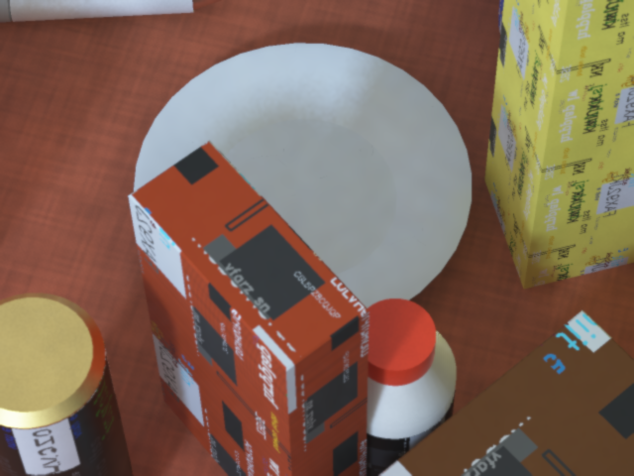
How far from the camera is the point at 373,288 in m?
0.895

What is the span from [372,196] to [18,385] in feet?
0.777

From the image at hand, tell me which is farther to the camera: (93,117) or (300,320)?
(93,117)

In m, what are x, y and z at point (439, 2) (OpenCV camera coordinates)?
(0.056, -0.109, 0.982)

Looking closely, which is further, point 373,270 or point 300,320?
point 373,270

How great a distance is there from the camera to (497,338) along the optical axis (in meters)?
0.896

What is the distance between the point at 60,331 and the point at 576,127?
208 millimetres

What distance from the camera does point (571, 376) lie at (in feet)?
2.640

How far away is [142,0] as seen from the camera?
0.967 m

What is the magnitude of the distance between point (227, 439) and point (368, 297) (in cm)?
9.9

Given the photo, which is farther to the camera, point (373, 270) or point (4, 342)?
point (373, 270)

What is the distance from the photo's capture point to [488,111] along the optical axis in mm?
952

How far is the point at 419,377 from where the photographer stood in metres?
0.789

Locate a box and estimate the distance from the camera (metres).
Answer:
(250,326), 0.711 metres

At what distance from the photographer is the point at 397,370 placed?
2.552 feet

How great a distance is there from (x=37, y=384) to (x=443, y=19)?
322 millimetres

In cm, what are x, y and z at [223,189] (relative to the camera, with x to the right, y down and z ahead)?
(-3.2, -1.7, 73.7)

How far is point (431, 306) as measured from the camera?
0.904 m
